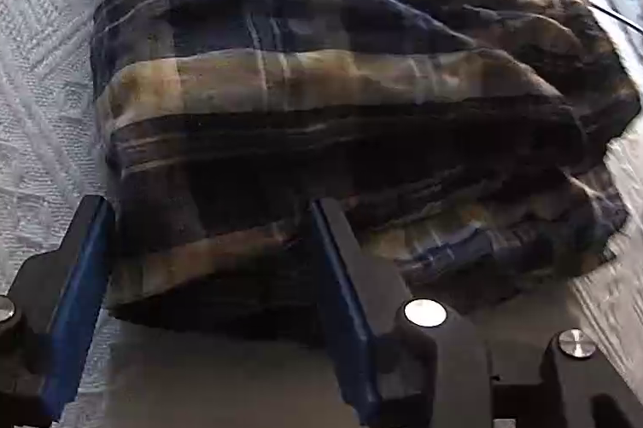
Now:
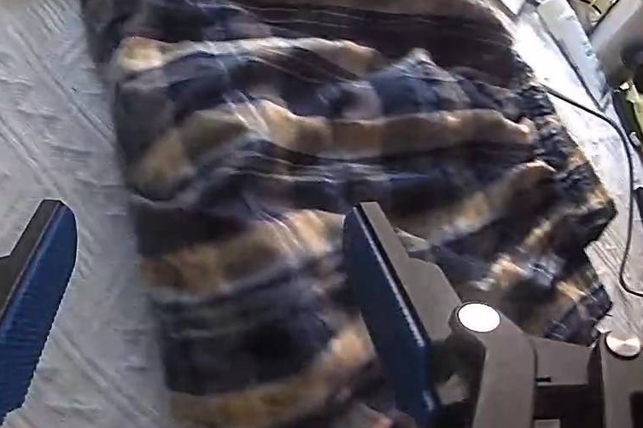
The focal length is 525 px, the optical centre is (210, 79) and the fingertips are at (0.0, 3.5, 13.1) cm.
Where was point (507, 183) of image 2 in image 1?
[522, 42]
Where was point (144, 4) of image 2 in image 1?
out of view
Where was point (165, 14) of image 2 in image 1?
out of view
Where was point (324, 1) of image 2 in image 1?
out of view
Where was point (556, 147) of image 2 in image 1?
[582, 30]
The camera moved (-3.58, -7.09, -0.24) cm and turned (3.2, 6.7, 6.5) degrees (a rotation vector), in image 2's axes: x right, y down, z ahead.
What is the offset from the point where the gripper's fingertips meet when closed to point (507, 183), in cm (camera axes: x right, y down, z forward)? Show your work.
In image 1: (522, 42)
Lens distortion: too large to triangulate
Depth: about 22.0 cm
Right of the camera: about 14.3 cm
Down from the camera: about 5.0 cm
Offset = (right, down, depth) - fingertips = (14.3, 5.0, 22.0) - (0.0, 3.5, 13.1) = (14.3, 1.5, 8.9) cm
Would closing now pinch that exact spot? no
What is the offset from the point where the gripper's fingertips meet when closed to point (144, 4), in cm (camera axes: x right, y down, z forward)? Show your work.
In image 1: out of view, so can't triangulate
Depth: about 20.1 cm
Right of the camera = (x - centre x) * depth / focal length = (144 - 210) * 20.1 / 525 = -2.5 cm
Down from the camera = (y - centre y) * depth / focal length = (4 - 79) * 20.1 / 525 = -2.9 cm
Offset = (right, down, depth) - fingertips = (-2.5, -2.9, 20.1) - (0.0, 3.5, 13.1) = (-2.5, -6.4, 7.0) cm
Would closing now pinch that exact spot? no
